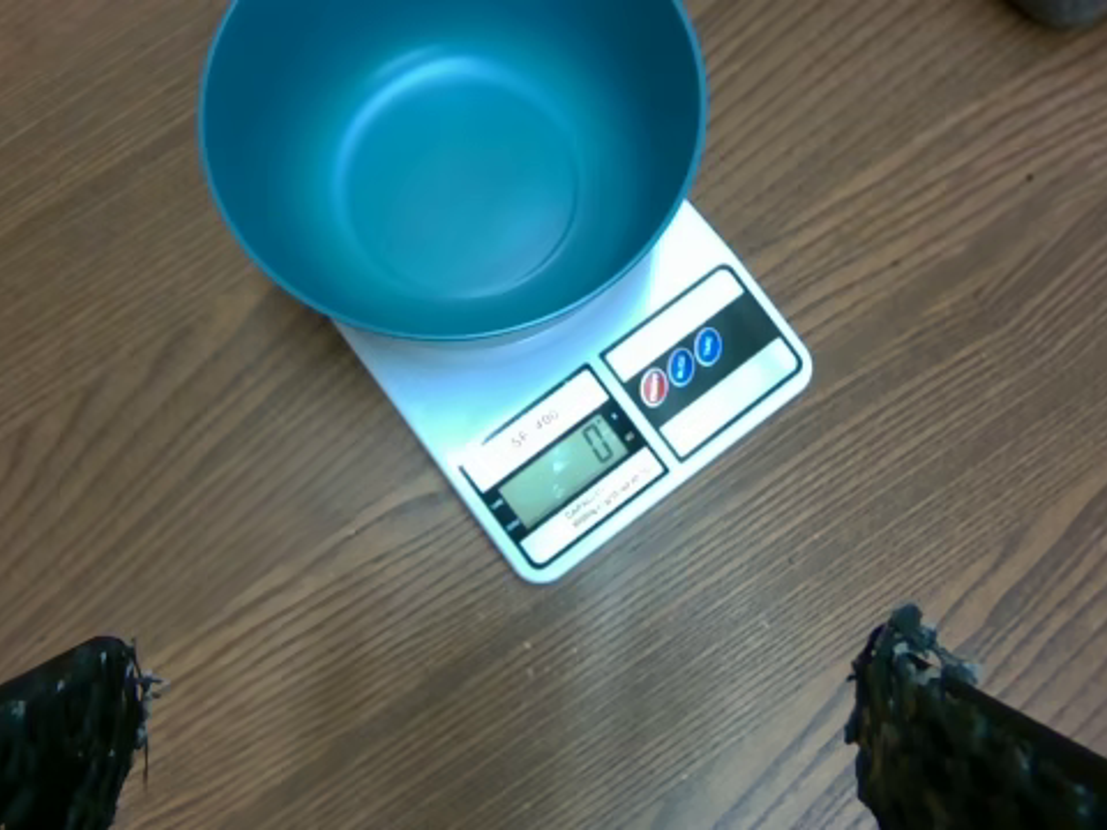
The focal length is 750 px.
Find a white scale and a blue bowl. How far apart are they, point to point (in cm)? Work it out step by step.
White scale: pixel (573, 416), depth ≈ 30.7 cm
Blue bowl: pixel (453, 139), depth ≈ 30.9 cm
Offset in the image plane ≈ 12.5 cm
Depth offset = 30.9 - 30.7 = 0.2 cm
Straight-line distance = sqrt(offset in the image plane^2 + depth offset^2) = sqrt(12.5^2 + 0.2^2) = 12.5 cm
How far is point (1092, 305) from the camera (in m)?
0.33
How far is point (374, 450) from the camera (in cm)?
32.7
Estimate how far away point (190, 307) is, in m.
0.34
